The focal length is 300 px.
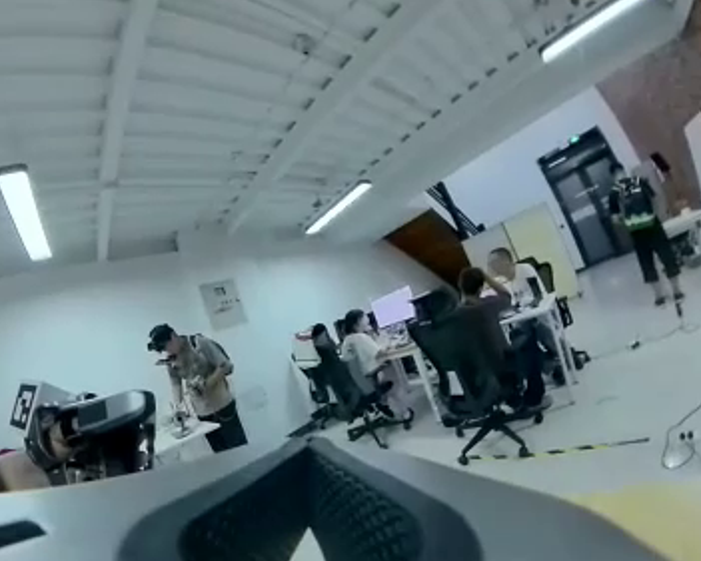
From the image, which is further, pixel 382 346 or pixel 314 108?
pixel 382 346

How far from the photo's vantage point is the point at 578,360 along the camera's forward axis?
2.107 m

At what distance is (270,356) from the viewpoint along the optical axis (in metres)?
3.324

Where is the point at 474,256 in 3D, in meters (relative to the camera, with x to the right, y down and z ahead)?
(2.262, -0.448, 5.416)

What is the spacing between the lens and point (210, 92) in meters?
1.611

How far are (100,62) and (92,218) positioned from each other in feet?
5.051

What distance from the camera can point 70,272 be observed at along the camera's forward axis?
2.264 metres

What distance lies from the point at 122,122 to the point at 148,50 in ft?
1.349

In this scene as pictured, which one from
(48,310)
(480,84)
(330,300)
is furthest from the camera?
(330,300)

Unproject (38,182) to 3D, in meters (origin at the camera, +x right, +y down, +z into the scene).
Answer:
(-2.107, -0.731, 1.398)

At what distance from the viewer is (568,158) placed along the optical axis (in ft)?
20.961

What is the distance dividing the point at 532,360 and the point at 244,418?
8.844 ft

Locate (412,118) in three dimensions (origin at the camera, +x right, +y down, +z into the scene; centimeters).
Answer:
(65.3, -164.0, 290.4)

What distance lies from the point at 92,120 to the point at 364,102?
2022 millimetres

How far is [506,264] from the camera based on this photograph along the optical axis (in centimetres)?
233.2

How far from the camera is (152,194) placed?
2256 mm

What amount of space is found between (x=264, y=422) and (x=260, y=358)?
2.358 ft

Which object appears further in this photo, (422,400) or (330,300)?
(330,300)

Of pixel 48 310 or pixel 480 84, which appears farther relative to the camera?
pixel 480 84

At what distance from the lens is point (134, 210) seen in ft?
7.588

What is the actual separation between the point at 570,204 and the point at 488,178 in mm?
2097

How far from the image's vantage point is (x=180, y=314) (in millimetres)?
2860

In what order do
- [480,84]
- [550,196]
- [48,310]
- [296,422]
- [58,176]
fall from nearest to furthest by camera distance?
[58,176] → [48,310] → [480,84] → [296,422] → [550,196]
